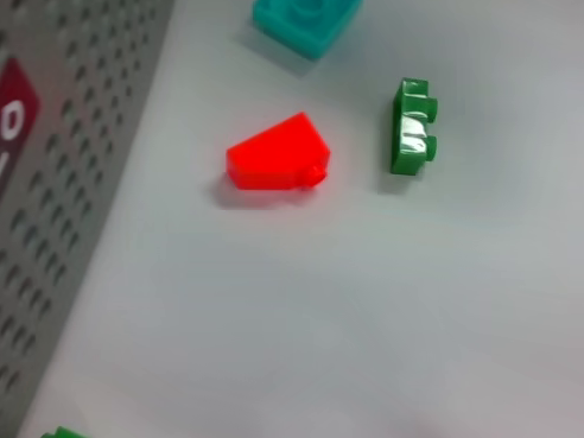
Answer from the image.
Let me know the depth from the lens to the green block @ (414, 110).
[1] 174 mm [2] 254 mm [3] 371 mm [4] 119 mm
[2] 254 mm
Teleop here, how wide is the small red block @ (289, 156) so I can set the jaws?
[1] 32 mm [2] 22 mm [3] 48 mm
[2] 22 mm
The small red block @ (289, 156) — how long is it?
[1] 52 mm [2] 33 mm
[2] 33 mm
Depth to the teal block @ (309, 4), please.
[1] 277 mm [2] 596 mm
[1] 277 mm
